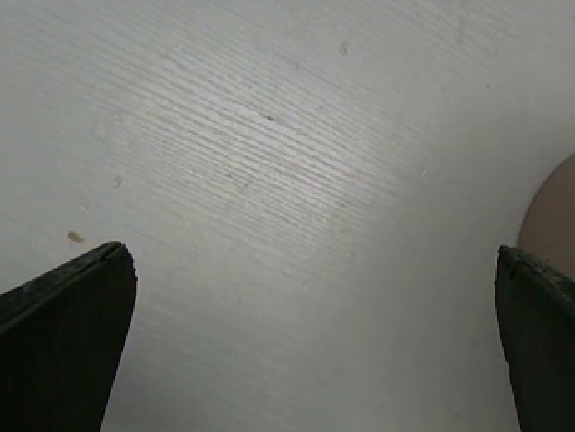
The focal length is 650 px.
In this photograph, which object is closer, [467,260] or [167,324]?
[167,324]

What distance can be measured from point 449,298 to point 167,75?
173mm

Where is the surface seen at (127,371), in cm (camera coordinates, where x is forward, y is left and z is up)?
(29.2, 6.9, -6.7)

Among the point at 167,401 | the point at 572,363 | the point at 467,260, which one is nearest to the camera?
the point at 572,363

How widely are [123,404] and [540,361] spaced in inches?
8.63

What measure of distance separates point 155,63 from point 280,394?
0.531 ft

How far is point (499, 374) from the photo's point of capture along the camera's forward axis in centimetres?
32.7

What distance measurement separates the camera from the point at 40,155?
11.35 inches

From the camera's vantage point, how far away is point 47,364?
4.31 inches

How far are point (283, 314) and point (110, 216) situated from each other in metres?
0.089

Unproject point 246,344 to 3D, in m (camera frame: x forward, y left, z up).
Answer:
(0.303, 0.018, -0.059)

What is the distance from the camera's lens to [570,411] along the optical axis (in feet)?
0.329

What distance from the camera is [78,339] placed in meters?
0.122

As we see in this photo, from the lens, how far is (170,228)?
29.8 centimetres

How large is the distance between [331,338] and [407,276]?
4.8 cm

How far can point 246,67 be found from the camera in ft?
1.007

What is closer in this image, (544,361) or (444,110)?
(544,361)

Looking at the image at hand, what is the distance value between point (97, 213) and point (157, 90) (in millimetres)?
61

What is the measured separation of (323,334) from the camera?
1.017 feet

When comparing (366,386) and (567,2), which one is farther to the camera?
(567,2)

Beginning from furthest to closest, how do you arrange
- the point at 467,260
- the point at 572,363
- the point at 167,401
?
1. the point at 467,260
2. the point at 167,401
3. the point at 572,363

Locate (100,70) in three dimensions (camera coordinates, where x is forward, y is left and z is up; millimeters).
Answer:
(294, 83, 65)

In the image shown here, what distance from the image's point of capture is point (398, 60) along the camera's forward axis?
322 mm
